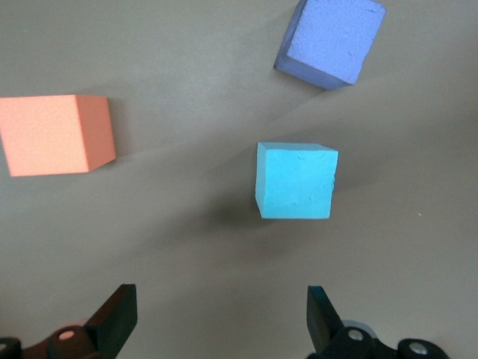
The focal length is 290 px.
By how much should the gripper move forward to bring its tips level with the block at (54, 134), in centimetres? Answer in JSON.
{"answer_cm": 6.1}
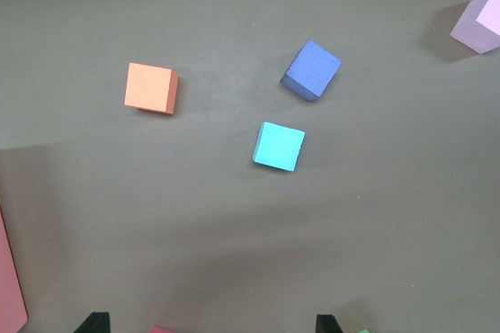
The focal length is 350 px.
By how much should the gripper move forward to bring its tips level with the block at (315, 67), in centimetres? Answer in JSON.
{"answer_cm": 34.0}
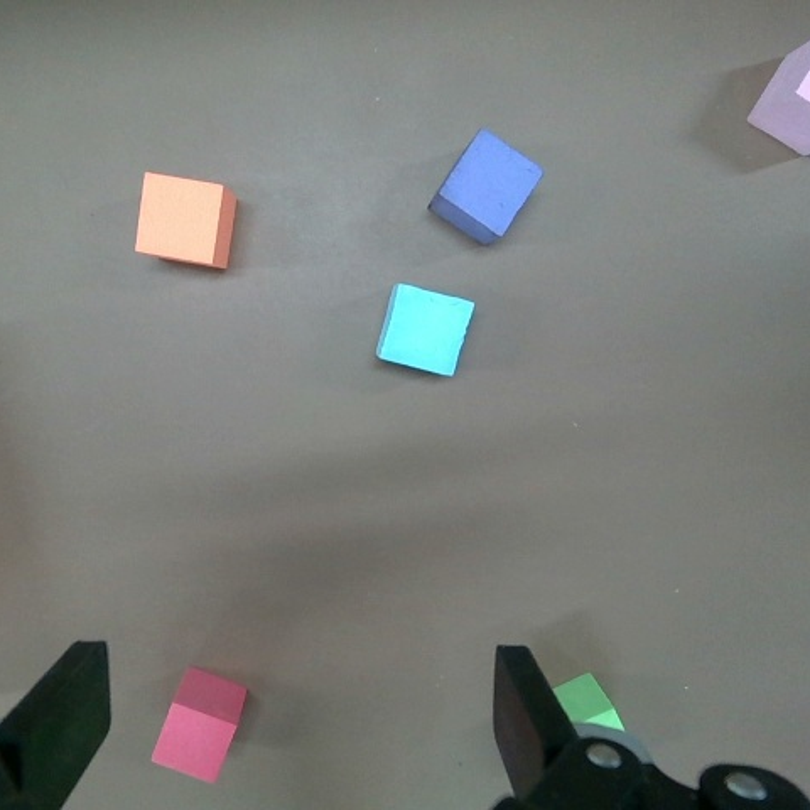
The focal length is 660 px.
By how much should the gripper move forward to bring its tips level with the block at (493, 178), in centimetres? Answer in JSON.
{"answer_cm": 33.9}
